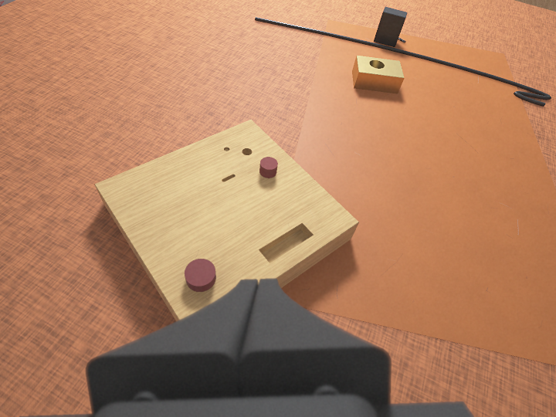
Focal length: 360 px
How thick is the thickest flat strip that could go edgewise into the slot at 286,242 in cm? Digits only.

1.7

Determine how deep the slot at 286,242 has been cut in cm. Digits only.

1.1

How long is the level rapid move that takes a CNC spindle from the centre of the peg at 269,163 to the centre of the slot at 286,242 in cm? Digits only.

8.7

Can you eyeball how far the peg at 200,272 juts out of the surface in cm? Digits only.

1.1

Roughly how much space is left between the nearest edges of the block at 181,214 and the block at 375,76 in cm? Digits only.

19.8

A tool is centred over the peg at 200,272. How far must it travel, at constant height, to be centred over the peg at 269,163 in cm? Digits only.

13.5

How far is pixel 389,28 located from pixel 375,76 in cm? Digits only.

15.0

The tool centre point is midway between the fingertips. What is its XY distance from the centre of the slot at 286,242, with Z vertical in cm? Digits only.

11.5

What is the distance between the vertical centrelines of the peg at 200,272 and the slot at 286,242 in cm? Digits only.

8.2

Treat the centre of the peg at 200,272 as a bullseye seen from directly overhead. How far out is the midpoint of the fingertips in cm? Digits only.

8.4

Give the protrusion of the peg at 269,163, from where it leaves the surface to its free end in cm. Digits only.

1.3

